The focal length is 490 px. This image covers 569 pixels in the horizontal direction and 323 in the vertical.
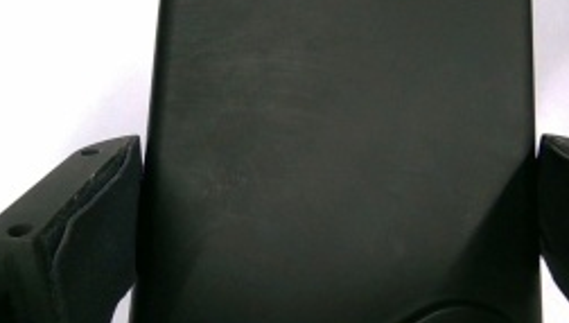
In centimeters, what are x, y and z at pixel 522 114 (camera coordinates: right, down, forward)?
(4.3, -0.9, 8.6)

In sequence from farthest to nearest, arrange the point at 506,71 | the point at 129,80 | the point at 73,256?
1. the point at 129,80
2. the point at 506,71
3. the point at 73,256

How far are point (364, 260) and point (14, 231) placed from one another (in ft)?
0.170

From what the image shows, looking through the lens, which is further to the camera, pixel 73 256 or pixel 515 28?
pixel 515 28

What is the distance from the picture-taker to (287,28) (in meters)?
0.088

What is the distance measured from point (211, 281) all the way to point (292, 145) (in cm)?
2.6

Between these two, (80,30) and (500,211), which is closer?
(500,211)

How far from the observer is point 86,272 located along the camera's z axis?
69 millimetres

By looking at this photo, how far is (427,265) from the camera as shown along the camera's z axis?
0.267ft

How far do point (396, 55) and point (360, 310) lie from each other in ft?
0.148

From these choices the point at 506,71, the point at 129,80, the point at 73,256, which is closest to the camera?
the point at 73,256

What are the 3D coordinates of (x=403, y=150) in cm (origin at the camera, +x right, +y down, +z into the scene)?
(2.1, -0.2, 8.5)

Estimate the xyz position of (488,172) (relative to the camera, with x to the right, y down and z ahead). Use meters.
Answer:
(0.036, 0.002, 0.084)

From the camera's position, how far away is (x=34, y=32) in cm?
23.4

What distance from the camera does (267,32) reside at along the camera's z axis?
0.088 m

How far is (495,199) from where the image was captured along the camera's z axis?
0.083 meters

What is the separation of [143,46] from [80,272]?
19.0 centimetres

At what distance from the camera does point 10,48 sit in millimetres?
230

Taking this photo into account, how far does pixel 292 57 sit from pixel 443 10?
0.098 feet

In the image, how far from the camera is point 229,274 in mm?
82

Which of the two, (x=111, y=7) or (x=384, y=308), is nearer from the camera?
(x=384, y=308)

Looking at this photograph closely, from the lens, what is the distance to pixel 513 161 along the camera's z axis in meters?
0.084
